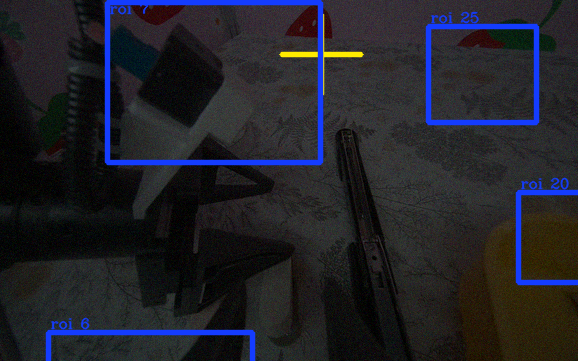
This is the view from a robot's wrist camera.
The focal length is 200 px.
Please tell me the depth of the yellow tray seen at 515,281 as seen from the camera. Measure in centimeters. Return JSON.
{"result_cm": 16.5}
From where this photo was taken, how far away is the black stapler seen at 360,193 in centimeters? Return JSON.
{"result_cm": 20.6}
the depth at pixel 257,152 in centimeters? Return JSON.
{"result_cm": 30.8}
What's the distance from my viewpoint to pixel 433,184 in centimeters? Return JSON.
{"result_cm": 23.0}
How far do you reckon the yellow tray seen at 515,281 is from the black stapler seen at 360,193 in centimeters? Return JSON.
{"result_cm": 13.5}
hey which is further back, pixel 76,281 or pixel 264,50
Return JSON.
{"result": "pixel 264,50"}
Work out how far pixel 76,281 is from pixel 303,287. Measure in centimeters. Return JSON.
{"result_cm": 25.3}
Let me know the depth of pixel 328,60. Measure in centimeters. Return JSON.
{"result_cm": 45.9}
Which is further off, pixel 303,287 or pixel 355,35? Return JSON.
{"result": "pixel 355,35"}
